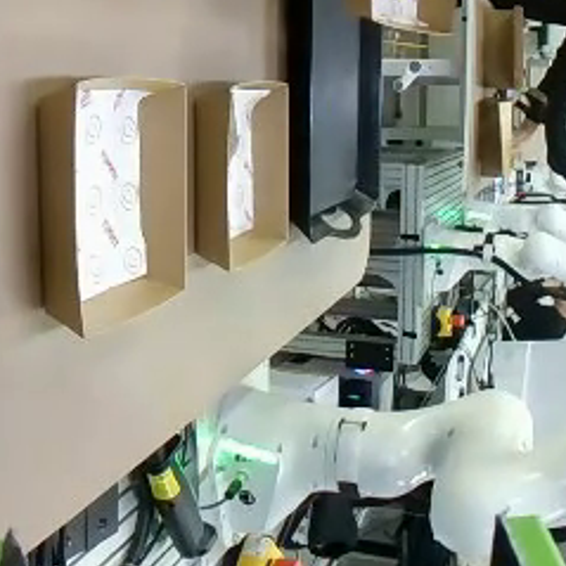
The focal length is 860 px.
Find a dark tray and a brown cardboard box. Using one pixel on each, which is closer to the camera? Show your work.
Dark tray: at (354, 119), depth ≈ 102.5 cm
Brown cardboard box: at (164, 107), depth ≈ 57.4 cm
Comparison: 57.4 < 102.5
Answer: brown cardboard box
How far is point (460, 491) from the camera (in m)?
0.975
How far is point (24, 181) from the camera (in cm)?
46.4
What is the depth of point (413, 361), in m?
2.794
